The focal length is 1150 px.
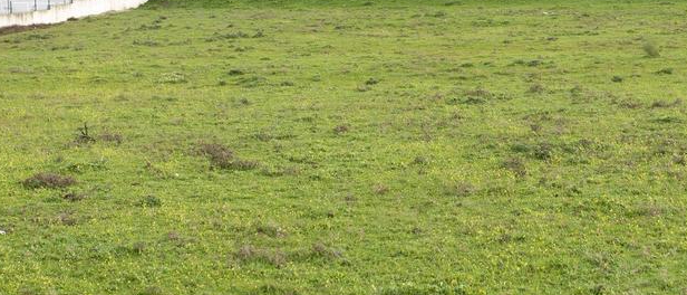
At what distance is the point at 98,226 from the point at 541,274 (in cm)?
627

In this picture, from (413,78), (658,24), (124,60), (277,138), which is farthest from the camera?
(658,24)

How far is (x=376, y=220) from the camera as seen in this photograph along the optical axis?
52.4 ft

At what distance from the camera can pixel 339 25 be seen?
161 ft

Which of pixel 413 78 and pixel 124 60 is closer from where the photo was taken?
pixel 413 78

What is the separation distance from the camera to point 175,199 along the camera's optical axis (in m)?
17.6

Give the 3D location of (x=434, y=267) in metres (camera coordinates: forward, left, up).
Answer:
(13.70, -1.08, -1.42)

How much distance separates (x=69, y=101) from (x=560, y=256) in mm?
17376

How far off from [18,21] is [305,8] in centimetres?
1414

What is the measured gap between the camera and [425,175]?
61.3 ft

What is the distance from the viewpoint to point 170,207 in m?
17.1

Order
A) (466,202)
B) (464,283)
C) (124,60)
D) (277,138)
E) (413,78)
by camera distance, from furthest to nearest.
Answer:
(124,60) → (413,78) → (277,138) → (466,202) → (464,283)

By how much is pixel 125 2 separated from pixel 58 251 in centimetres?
4825

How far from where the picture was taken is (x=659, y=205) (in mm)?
16155

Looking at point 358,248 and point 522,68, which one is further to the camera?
point 522,68

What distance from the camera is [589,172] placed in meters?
18.6

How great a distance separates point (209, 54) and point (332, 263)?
26.0m

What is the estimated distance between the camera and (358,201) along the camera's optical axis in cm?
1712

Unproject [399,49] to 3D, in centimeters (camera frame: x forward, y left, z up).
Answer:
(3973, -195, 337)

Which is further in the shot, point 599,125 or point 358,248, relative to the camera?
point 599,125

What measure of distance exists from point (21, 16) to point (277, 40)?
46.1 feet

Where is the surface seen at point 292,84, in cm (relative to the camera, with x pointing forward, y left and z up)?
(3094, 133, 168)

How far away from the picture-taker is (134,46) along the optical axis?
42.1 m
